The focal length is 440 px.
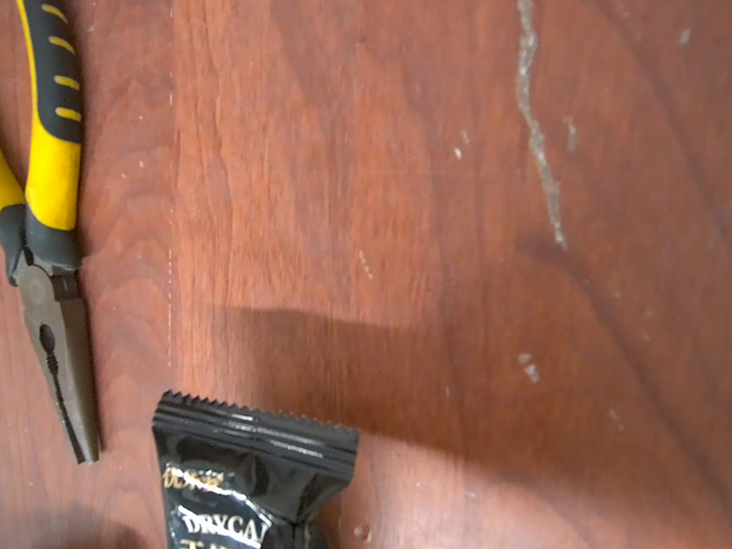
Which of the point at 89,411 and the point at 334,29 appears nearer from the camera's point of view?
the point at 334,29

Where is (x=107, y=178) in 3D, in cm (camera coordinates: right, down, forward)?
(-8.7, -3.0, 13.8)

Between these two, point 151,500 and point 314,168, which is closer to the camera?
point 314,168

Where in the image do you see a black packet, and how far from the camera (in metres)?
(229, 501), 0.082 metres

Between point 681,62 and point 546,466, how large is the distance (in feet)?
0.26

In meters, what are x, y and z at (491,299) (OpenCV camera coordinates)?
(0.028, 0.006, 0.106)

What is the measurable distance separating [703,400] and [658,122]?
0.05m

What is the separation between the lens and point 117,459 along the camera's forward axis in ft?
0.47

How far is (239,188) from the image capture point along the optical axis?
12.4 centimetres

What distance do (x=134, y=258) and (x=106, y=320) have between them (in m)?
0.03

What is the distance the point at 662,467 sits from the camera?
0.322 ft

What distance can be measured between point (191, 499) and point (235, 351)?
0.05 m

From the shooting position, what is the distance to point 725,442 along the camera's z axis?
0.10 metres

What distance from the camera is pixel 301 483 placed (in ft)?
0.27

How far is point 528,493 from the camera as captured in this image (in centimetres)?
10.5

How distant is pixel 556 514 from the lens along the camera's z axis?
0.340ft

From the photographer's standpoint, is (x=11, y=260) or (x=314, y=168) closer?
(x=314, y=168)

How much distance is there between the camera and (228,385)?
0.421 feet
